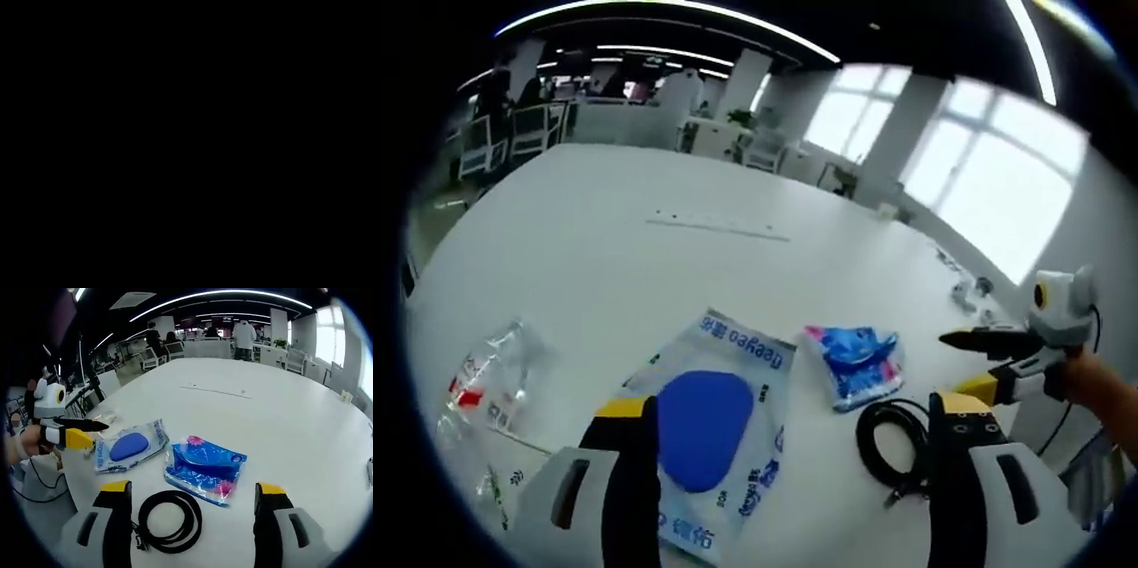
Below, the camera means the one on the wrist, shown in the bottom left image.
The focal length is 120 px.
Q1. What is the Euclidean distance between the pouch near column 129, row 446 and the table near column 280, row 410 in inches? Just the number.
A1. 17.6

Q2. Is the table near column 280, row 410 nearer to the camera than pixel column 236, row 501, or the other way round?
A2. pixel column 236, row 501

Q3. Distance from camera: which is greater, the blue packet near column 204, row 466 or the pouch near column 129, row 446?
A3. pouch

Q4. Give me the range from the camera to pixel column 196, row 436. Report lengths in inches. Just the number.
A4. 10.5

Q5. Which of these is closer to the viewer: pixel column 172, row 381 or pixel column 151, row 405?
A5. pixel column 151, row 405

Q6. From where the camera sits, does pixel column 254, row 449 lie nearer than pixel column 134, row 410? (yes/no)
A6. yes

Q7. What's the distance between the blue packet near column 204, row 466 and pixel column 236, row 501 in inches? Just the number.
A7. 3.3

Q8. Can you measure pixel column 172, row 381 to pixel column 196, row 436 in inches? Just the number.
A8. 16.0

